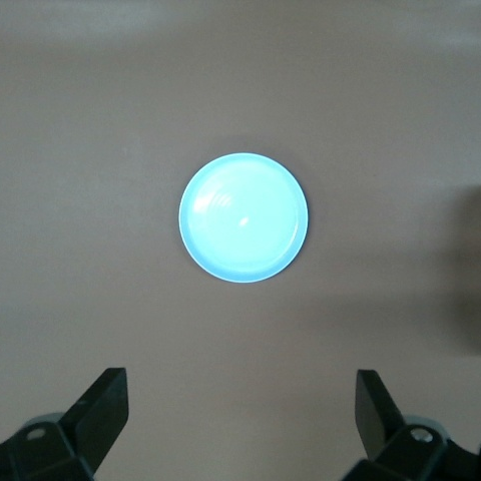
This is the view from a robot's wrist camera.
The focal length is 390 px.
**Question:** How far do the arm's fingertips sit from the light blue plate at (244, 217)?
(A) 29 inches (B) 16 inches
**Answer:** B

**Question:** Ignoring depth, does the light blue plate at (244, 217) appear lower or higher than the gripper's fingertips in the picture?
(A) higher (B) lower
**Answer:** A

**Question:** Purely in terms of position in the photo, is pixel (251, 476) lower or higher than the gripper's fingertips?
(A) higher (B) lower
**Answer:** B

